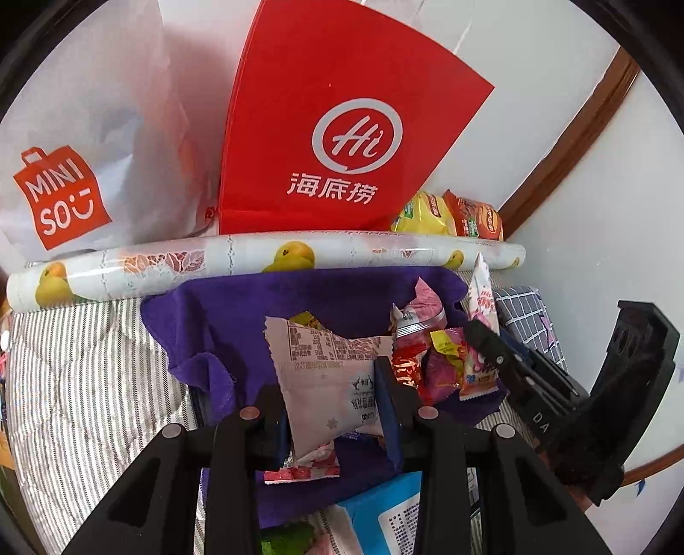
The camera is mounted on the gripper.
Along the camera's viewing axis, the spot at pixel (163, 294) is 204 mm out.
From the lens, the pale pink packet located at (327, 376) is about 97 mm away.
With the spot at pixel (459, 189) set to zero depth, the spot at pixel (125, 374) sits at -326 mm.
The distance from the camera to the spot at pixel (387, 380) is 99 mm.
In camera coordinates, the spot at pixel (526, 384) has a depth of 118 mm.
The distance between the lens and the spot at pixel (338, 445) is 210 mm.
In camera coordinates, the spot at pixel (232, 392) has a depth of 183 mm.
